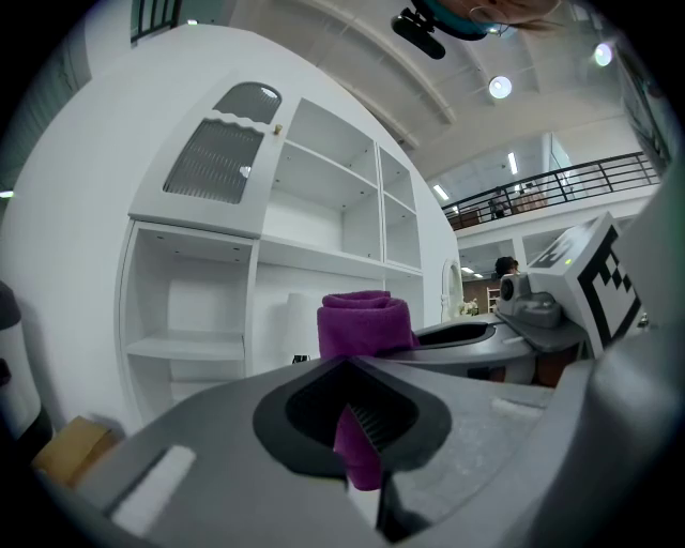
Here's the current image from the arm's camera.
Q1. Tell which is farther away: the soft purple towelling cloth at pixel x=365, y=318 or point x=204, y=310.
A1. point x=204, y=310

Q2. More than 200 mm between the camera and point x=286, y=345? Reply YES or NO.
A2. YES

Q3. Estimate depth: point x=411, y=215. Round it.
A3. roughly 77 cm

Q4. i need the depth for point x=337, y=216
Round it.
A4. roughly 76 cm

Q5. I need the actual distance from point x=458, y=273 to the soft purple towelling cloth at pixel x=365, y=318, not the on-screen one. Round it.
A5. roughly 217 cm

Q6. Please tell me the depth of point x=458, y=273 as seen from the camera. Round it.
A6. roughly 176 cm

